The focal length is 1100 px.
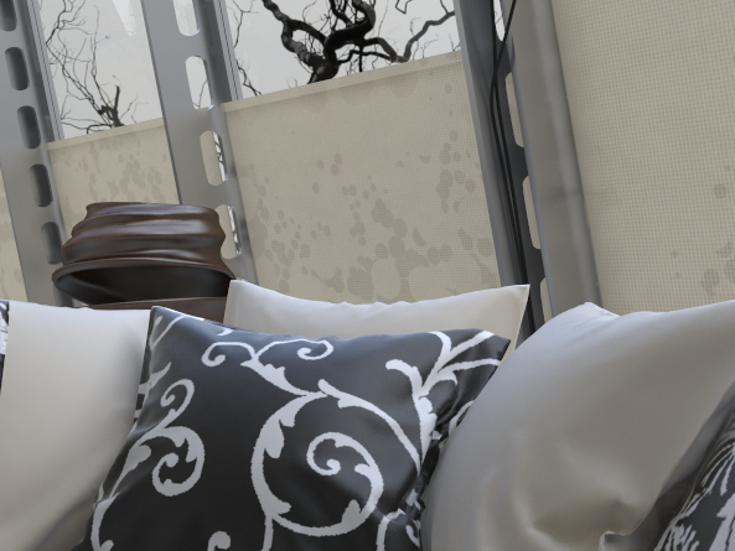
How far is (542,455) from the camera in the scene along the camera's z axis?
1284 millimetres

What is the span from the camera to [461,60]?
10.8ft

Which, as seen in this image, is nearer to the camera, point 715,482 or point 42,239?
point 715,482

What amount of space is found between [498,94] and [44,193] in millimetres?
3183

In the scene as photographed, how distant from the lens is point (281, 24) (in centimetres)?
398

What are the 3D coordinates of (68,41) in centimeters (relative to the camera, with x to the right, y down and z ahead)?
(-143, -112, 513)

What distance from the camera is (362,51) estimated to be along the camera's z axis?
3709 millimetres

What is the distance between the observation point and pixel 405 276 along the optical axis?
3723 millimetres

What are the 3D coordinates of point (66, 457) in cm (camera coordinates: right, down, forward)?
(-43, 26, 157)

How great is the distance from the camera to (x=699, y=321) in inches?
49.9

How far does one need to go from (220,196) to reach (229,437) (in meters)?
2.89

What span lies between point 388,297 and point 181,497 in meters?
2.40

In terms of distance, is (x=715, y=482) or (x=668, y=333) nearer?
(x=715, y=482)

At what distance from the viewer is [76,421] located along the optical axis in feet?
5.28

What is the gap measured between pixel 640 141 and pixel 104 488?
189cm

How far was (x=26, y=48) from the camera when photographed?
535cm

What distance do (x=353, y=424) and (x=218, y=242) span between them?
1887 millimetres

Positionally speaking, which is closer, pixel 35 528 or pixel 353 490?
pixel 353 490

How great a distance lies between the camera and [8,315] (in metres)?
1.60

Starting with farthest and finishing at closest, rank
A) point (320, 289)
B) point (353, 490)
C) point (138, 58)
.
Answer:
point (138, 58) → point (320, 289) → point (353, 490)

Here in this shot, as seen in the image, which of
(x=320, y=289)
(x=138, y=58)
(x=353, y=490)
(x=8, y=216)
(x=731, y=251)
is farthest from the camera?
(x=8, y=216)

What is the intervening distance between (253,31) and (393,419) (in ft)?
9.38

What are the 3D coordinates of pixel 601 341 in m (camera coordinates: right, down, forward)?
(0.28, 0.08, 1.34)
